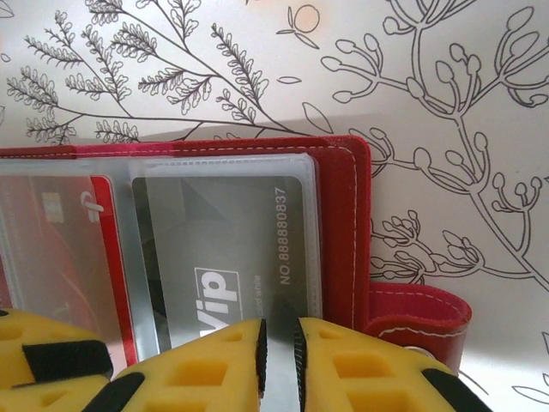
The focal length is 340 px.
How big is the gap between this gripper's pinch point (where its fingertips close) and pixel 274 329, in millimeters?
4

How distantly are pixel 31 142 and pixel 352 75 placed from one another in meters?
0.123

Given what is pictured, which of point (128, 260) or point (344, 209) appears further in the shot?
point (128, 260)

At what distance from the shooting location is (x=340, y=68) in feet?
0.288

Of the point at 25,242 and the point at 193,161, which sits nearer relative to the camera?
the point at 193,161

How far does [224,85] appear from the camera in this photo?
0.099 meters

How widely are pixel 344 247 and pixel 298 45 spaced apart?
5.5cm

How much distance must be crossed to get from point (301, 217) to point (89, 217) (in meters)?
0.074

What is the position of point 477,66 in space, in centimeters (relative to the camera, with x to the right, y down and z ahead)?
(4.7, -3.3, 7.8)

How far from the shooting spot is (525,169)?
79mm

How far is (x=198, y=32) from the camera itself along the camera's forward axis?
3.85 inches

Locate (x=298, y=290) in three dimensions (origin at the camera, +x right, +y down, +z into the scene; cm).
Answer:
(0.6, 2.3, 9.1)

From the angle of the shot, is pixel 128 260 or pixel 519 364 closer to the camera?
pixel 519 364

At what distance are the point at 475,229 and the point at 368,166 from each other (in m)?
0.032

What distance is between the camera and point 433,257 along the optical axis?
9.1cm

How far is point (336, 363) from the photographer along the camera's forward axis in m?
0.069

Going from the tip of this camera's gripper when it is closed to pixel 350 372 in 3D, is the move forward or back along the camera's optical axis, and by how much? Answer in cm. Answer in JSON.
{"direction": "back", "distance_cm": 2.2}

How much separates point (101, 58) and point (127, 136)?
26mm

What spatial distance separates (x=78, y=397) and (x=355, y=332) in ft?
0.224

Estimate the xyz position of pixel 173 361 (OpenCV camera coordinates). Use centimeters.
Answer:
(-2.1, 3.1, 6.7)

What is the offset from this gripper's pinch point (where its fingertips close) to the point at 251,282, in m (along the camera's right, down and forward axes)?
(-0.008, -0.014, 0.002)

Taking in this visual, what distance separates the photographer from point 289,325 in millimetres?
95

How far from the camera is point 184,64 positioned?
0.102 meters

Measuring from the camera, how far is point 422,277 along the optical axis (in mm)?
93

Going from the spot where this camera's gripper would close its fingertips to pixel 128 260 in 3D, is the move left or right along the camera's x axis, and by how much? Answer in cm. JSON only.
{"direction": "left", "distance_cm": 5.1}
